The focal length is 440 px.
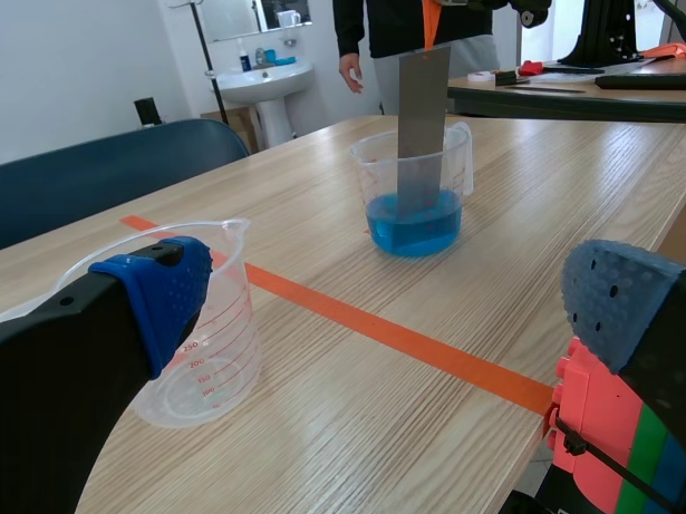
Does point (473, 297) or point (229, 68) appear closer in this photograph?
point (473, 297)

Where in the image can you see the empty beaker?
(223, 348)

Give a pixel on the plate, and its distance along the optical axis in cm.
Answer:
(421, 113), 34.1 cm

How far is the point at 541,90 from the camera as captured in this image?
0.865 metres

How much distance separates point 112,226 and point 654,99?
2.690 feet

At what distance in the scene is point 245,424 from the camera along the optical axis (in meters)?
0.228

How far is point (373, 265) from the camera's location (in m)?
0.356

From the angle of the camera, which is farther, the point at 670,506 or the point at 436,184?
the point at 436,184

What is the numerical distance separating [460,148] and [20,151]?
2322 millimetres

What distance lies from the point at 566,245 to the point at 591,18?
89.7 cm

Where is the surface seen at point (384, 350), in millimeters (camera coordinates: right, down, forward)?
(25, 56, 263)

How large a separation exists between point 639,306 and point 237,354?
18.7 cm

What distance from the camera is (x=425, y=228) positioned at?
340 mm

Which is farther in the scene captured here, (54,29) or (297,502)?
(54,29)

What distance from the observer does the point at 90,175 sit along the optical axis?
24.84 inches

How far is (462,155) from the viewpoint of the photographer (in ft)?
1.084

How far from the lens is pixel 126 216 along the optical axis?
1.841 feet

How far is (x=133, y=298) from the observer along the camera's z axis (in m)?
0.086

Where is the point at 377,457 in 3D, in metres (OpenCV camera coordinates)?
(0.016, 0.092, 0.199)
